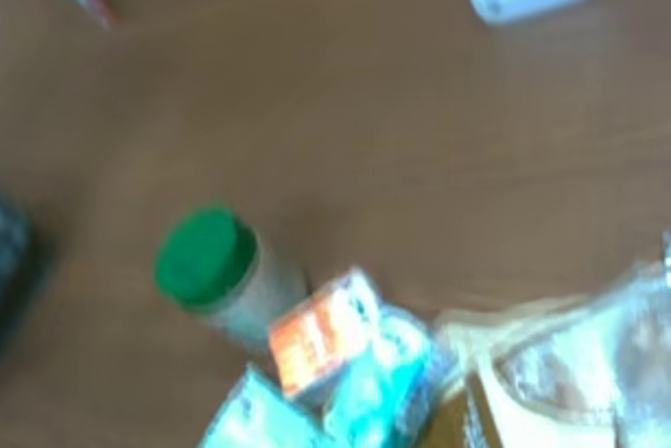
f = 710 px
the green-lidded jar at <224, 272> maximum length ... 8.6 centimeters
